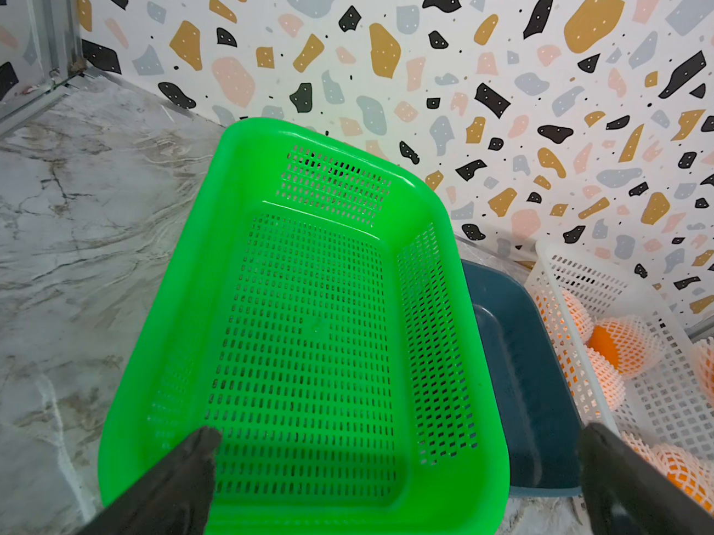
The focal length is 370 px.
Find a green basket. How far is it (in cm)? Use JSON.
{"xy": [311, 343], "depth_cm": 36.6}
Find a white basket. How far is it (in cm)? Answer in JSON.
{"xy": [666, 411], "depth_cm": 50.9}
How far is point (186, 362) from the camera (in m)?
0.282
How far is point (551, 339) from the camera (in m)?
0.457
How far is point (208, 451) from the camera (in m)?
0.090
